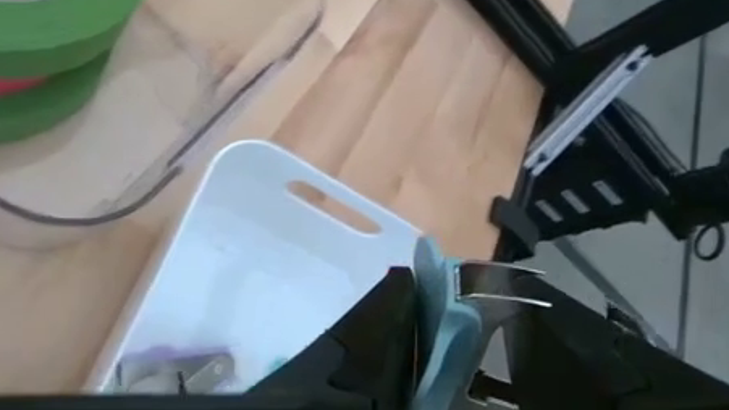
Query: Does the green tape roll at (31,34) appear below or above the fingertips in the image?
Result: In the image, the green tape roll at (31,34) is above the fingertips.
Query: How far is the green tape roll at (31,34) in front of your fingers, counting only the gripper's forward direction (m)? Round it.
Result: About 0.10 metres.
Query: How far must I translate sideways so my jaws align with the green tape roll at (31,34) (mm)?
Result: Close to 151 millimetres left.
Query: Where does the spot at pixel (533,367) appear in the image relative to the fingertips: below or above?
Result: In the image, the spot at pixel (533,367) is below the fingertips.
